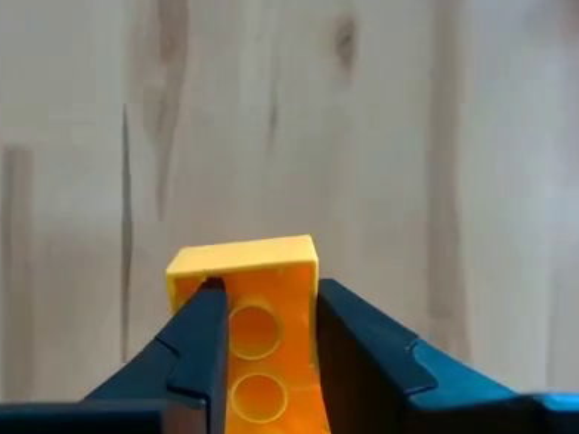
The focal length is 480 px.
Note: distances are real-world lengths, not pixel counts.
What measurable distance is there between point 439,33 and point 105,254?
15.8 cm

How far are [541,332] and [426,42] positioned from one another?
13.1 centimetres

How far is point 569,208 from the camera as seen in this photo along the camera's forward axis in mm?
217

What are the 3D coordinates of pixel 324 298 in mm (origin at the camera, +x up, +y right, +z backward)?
(-16, 7, -98)

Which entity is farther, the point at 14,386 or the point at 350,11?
the point at 350,11

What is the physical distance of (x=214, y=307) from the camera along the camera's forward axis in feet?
0.289

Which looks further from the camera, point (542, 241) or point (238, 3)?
point (542, 241)

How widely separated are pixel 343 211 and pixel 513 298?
0.273 ft

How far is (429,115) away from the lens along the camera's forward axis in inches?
7.93

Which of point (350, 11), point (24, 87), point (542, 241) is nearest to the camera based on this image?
point (24, 87)

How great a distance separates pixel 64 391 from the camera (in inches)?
6.72

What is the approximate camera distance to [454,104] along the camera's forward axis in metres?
0.204

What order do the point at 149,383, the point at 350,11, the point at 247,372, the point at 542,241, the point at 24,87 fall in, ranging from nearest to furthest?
1. the point at 149,383
2. the point at 247,372
3. the point at 24,87
4. the point at 350,11
5. the point at 542,241

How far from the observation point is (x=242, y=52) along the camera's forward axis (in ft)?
0.601

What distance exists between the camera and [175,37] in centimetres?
17.7

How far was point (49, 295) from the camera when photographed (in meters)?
0.169

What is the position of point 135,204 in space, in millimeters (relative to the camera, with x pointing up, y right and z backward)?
(5, -58, -175)

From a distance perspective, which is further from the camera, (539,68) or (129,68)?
(539,68)

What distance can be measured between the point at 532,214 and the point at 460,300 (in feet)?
0.156

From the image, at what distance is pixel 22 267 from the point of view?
16.6cm

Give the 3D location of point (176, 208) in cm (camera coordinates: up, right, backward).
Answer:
(0.3, -4.3, -17.9)

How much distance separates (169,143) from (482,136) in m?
0.127
